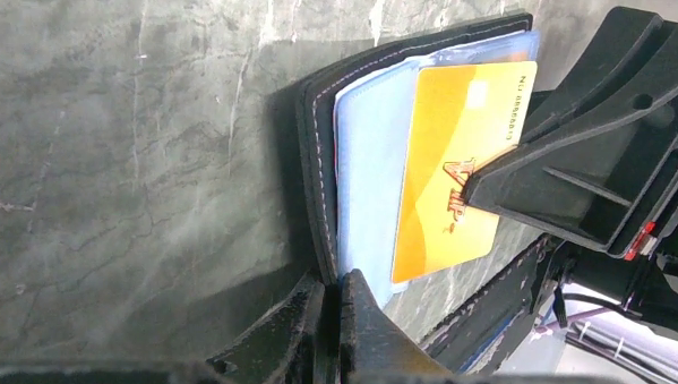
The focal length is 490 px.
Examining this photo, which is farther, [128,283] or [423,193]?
[423,193]

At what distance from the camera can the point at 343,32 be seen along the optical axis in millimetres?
132

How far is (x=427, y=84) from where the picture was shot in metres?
0.155

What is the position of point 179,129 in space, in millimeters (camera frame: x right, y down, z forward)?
(-33, -13, 104)

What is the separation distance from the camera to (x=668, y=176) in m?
0.204

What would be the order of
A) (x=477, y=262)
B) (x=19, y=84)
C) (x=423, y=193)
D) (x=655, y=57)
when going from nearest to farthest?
(x=19, y=84), (x=423, y=193), (x=655, y=57), (x=477, y=262)

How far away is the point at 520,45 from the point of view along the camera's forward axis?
0.192m

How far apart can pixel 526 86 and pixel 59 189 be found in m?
0.156

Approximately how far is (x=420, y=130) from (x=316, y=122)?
53 mm

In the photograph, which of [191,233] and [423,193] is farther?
[423,193]

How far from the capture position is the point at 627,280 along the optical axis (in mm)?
427

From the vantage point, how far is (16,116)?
0.262 ft

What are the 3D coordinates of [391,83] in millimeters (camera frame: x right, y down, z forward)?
(15, -30, 138)

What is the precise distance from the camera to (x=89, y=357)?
0.104 m

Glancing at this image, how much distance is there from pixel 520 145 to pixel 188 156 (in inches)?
5.46

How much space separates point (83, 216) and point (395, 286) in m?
0.119

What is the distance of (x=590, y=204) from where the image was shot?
8.53 inches

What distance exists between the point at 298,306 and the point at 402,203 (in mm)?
70

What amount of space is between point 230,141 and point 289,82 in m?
0.022

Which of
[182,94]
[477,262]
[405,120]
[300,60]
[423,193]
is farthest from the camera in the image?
[477,262]

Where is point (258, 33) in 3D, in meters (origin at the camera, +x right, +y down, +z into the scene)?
(-0.018, -0.035, 0.111)

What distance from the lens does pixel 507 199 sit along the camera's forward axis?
0.200m

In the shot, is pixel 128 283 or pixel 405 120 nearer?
pixel 128 283
